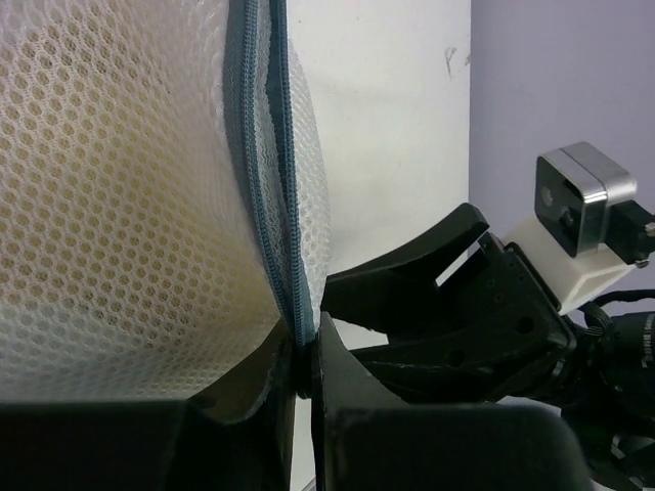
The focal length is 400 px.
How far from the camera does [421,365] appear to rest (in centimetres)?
17.7

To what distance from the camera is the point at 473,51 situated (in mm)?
676

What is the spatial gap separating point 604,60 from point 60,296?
2.362 ft

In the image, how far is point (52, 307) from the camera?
0.424 ft

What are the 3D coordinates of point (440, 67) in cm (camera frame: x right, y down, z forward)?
(14.6, -25.0, 54.5)

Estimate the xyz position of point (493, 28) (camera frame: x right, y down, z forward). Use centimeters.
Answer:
(26.3, -36.4, 65.1)

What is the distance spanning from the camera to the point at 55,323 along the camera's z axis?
5.11 inches

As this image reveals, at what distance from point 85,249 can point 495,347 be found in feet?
0.539

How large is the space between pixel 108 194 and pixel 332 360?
3.94 inches

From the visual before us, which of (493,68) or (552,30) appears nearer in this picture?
(552,30)

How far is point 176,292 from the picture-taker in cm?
15.0

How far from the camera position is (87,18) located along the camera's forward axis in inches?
5.21

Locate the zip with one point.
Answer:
(268,153)

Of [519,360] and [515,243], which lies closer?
[519,360]

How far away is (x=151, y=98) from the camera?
140mm

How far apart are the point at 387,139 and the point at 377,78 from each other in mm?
66

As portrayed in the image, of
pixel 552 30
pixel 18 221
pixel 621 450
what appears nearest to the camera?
pixel 18 221

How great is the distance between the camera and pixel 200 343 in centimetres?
15.7
